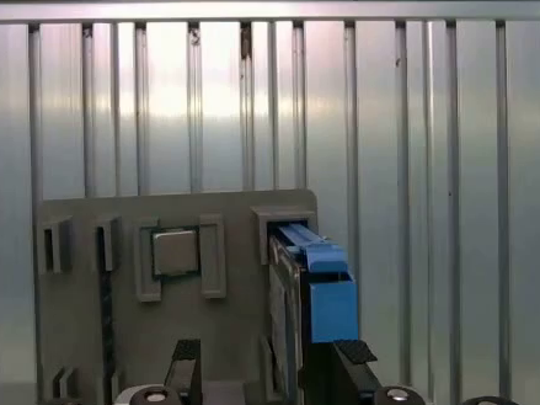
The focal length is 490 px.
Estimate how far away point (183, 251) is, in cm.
35.5
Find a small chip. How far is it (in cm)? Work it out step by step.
Location: (176, 254)
Opposite edges: (175, 229), (175, 275)
Size in pixels = 275 - 229 = 46 px
Physical size ~ 3.3 cm
Distance from the camera = focal length * physical size / size in pixels = 490 * 3.3 / 46 = 35.2 cm
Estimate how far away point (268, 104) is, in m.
0.374
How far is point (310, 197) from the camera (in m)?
0.368
